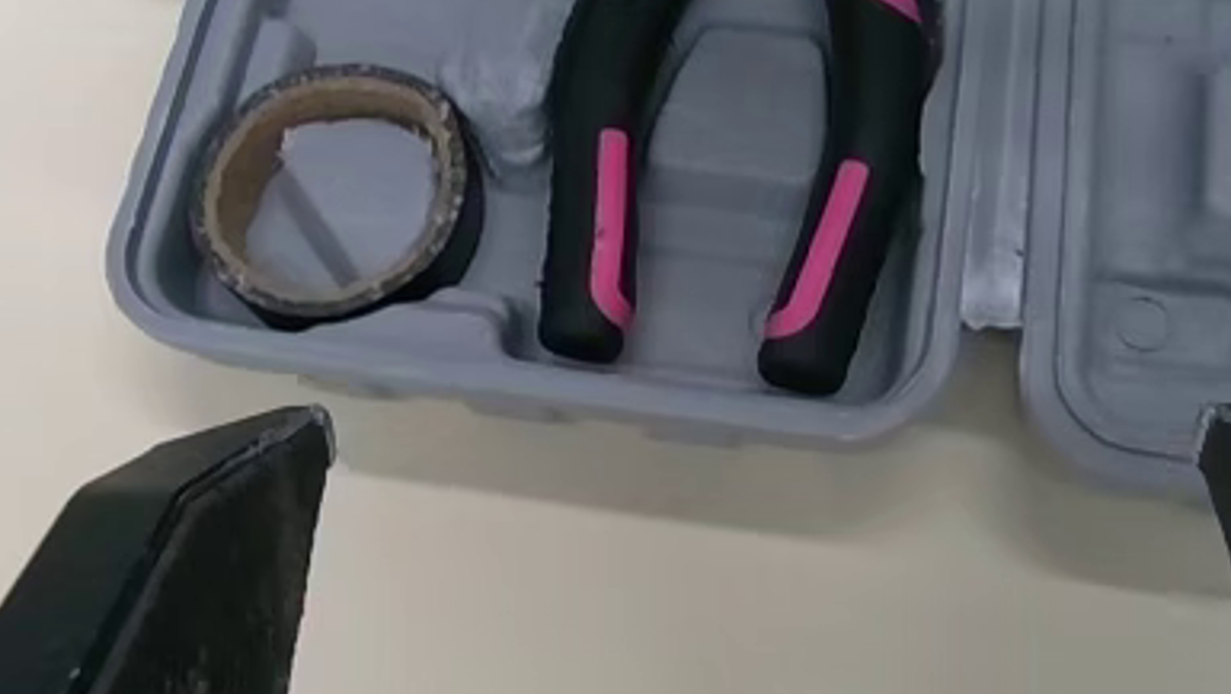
Edge to edge, how wide is the small dark tape roll, in metres?

0.044

What distance separates the small dark tape roll from the camera, in metres?

0.193

